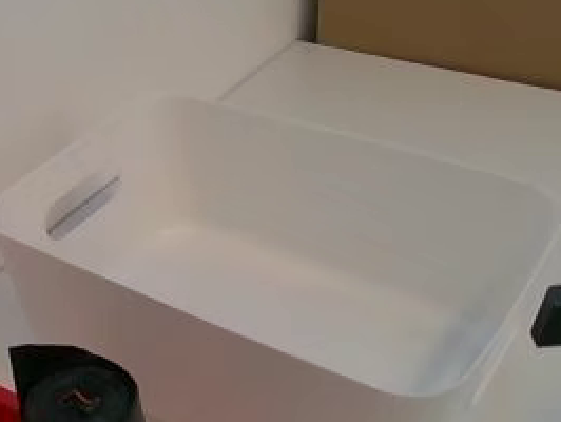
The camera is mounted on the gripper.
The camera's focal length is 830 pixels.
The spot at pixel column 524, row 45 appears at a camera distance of 0.868 m.
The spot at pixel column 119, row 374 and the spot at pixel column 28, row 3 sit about 0.361 m from each other.
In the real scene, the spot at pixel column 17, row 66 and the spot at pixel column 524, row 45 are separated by 0.506 m, point to point.
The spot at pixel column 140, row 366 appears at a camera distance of 0.473 m.
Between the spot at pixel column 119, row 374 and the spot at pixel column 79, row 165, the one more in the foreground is the spot at pixel column 119, row 374.
